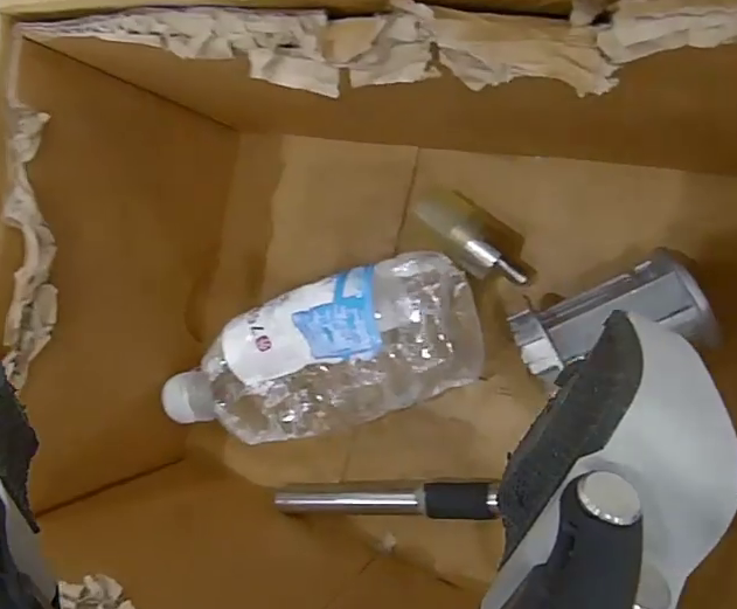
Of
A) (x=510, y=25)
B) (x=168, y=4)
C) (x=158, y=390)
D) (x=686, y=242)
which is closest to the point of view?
(x=510, y=25)

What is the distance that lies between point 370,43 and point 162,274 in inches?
7.45

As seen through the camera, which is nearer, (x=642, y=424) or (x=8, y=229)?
(x=642, y=424)

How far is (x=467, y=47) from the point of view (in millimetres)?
144

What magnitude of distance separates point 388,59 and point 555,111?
0.233 ft

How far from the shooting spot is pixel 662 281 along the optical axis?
0.23 m

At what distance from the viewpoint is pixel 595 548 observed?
0.244 ft

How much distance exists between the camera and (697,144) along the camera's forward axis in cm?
20.6

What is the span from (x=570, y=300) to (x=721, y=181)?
77 mm

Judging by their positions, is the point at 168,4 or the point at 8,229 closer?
the point at 168,4

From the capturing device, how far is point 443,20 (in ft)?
0.46

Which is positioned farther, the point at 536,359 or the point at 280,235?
the point at 280,235

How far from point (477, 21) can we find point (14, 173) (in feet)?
0.60

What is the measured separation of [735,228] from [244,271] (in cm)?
25.0

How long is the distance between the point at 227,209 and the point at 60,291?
0.12 meters

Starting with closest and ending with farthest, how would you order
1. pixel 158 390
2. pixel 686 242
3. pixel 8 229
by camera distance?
pixel 8 229 < pixel 686 242 < pixel 158 390

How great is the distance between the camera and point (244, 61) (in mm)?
188

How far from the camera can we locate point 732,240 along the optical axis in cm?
24.3

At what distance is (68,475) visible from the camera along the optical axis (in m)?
0.26

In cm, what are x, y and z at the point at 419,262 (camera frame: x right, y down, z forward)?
(2.0, -2.0, 26.3)

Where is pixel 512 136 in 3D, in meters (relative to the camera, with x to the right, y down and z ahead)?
(0.057, -0.071, 0.242)

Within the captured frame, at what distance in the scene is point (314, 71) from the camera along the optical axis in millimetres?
169

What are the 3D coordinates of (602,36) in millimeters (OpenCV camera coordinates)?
(51, -60, 129)
